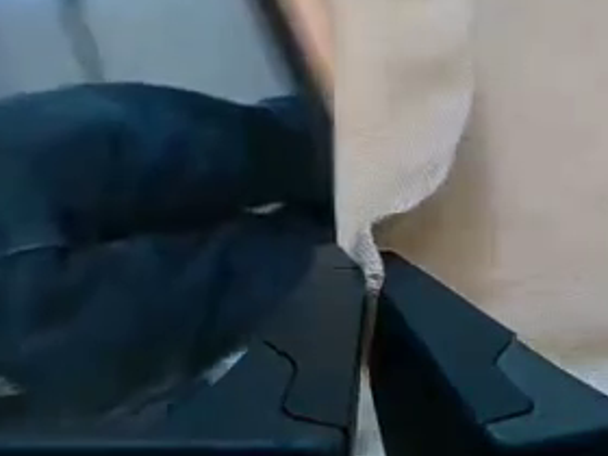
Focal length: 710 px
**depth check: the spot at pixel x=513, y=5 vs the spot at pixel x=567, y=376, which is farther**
the spot at pixel x=513, y=5

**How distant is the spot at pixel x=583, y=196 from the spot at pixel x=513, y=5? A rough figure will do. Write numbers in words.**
six centimetres

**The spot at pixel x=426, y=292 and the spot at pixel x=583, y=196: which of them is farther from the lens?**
the spot at pixel x=583, y=196

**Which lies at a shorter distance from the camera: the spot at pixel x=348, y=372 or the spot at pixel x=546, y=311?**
the spot at pixel x=348, y=372

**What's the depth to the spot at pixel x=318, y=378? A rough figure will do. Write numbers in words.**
seven centimetres

